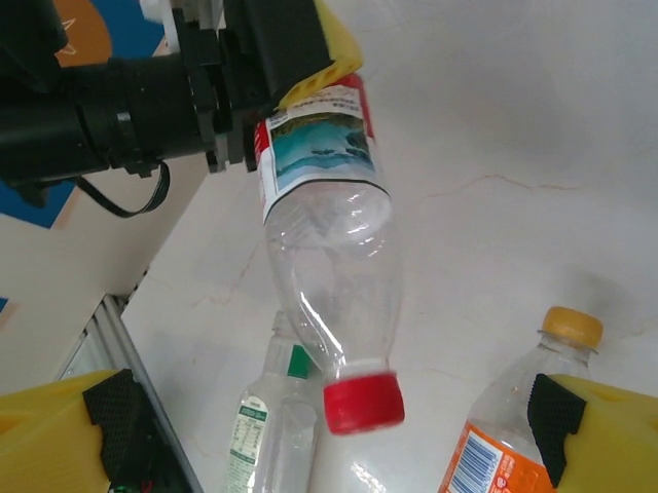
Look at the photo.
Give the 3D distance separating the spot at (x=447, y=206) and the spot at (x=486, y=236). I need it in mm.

46 millimetres

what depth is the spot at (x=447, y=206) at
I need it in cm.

35.4 centimetres

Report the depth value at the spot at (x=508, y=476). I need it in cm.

20.2 centimetres

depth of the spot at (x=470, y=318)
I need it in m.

0.310 metres

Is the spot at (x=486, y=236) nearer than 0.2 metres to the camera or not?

no

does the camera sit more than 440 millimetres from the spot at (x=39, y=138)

no

